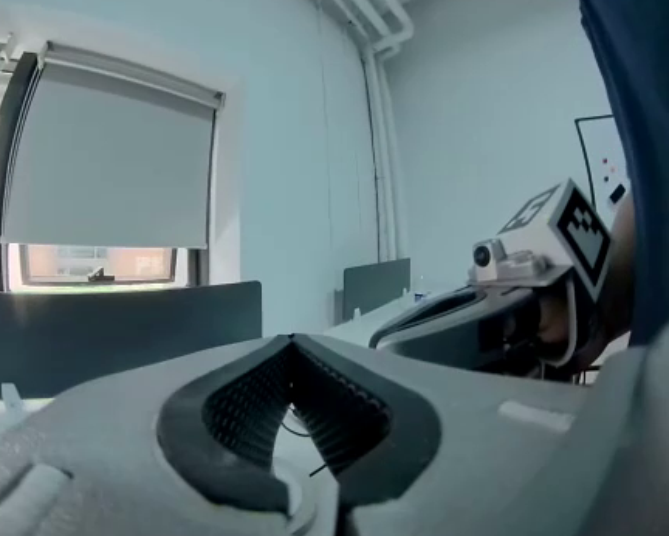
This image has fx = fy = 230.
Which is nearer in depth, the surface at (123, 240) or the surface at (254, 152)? the surface at (123, 240)
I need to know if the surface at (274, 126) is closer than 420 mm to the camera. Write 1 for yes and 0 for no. 0
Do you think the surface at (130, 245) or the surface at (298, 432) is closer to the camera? the surface at (298, 432)
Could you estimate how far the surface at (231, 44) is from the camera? 620 mm
